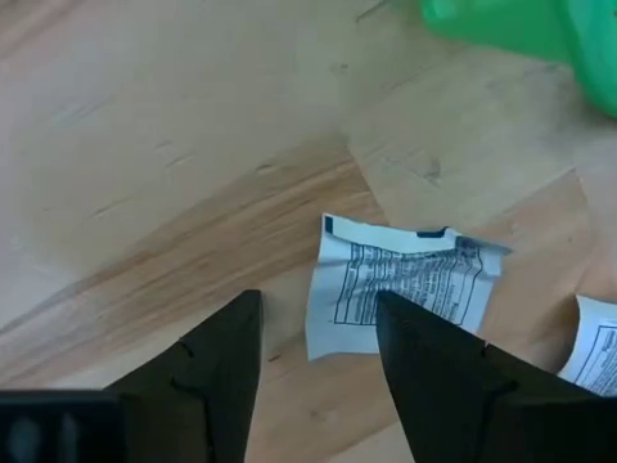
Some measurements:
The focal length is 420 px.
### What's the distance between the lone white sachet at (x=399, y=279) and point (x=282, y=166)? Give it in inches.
approximately 1.7 inches

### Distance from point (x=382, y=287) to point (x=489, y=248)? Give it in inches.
approximately 1.2 inches

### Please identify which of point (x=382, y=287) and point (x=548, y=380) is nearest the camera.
point (x=548, y=380)

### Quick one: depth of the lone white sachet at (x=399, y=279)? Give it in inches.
approximately 4.3 inches

